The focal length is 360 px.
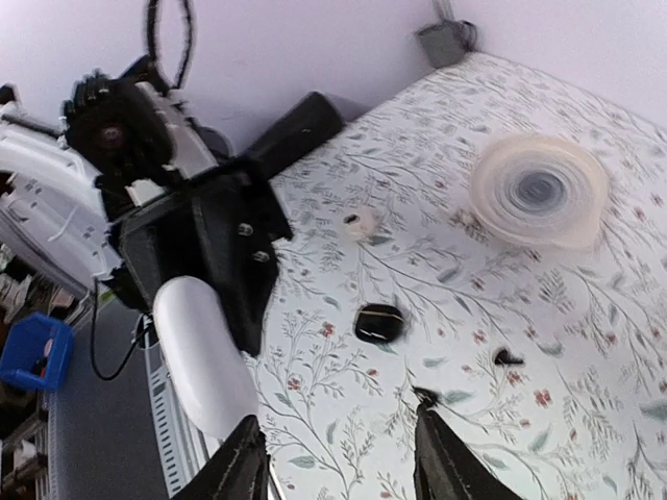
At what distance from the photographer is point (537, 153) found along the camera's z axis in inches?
16.60

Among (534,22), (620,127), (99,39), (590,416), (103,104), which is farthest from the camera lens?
(534,22)

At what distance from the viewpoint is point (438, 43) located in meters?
0.624

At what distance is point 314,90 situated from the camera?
2.178ft

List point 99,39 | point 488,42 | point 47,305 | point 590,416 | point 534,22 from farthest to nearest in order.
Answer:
point 47,305 → point 488,42 → point 534,22 → point 99,39 → point 590,416

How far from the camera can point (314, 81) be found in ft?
2.143

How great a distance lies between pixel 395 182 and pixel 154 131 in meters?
0.425

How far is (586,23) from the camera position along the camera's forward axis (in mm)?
373

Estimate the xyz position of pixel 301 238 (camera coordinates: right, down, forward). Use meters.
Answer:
(-0.050, -0.015, 0.531)

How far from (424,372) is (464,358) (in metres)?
0.043

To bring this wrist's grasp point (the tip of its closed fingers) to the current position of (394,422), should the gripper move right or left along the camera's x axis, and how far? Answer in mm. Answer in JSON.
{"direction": "right", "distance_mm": 58}

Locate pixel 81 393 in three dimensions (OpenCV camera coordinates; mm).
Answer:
(-503, 289, 542)

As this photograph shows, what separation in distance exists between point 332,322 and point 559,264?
0.897 feet

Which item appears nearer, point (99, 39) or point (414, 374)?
point (414, 374)

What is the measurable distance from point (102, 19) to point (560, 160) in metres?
0.729

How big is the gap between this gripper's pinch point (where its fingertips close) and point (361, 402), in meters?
0.280

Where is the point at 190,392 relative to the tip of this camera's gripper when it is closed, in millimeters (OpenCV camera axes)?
(-52, -2, 16)

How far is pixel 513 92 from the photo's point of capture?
0.532 meters

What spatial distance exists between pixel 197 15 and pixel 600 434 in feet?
2.558

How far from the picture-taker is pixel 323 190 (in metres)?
0.576

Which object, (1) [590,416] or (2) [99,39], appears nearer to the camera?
(1) [590,416]

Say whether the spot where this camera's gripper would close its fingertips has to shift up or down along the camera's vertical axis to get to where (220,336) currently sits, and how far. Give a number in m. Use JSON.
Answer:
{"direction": "up", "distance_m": 0.020}

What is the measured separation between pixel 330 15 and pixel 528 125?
413 millimetres

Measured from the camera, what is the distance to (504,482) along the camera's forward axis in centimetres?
24.4

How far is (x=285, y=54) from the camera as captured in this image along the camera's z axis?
59.6 centimetres

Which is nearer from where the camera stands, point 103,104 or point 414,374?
point 103,104

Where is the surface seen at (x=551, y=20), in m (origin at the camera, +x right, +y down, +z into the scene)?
(0.361, -0.379, 0.431)
